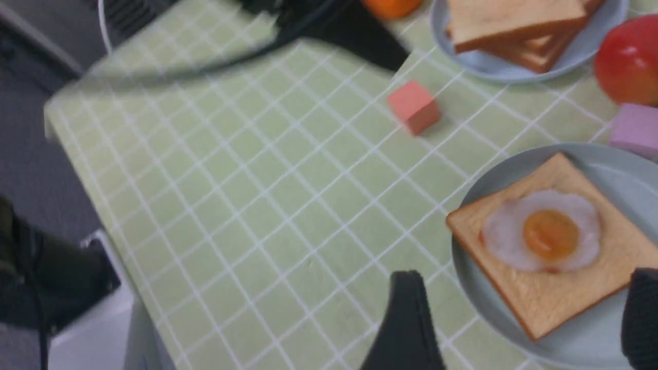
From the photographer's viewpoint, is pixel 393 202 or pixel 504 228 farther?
pixel 393 202

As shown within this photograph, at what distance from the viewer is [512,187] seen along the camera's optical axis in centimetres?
38.6

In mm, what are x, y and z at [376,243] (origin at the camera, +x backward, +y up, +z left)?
(-434, -47, -35)

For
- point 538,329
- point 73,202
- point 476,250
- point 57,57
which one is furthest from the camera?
point 73,202

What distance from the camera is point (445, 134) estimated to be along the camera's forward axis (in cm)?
46.4

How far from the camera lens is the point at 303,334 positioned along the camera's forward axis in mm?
417

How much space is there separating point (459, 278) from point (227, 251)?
237 millimetres

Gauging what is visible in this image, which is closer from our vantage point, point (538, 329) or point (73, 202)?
point (538, 329)

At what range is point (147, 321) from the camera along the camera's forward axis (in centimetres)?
49.1

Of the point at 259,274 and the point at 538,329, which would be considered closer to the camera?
the point at 538,329

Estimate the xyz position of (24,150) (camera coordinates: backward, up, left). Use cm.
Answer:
(-181.9, 16.8, 122.1)

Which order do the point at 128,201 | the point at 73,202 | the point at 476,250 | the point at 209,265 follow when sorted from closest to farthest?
the point at 476,250 < the point at 209,265 < the point at 128,201 < the point at 73,202

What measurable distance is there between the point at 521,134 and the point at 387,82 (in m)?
0.157

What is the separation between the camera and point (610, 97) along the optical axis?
1.293 ft

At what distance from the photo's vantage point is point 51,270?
1.483 ft

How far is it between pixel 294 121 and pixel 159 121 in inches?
7.76

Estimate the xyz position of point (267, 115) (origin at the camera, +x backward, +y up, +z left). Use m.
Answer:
(-0.553, 0.092, 0.085)

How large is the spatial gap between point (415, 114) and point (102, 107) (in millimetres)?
460

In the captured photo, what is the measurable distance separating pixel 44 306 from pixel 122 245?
0.318ft

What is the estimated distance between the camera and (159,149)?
585mm

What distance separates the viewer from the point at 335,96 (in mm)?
532

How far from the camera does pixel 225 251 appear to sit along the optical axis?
0.482m

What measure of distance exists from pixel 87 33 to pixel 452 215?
2.643 ft
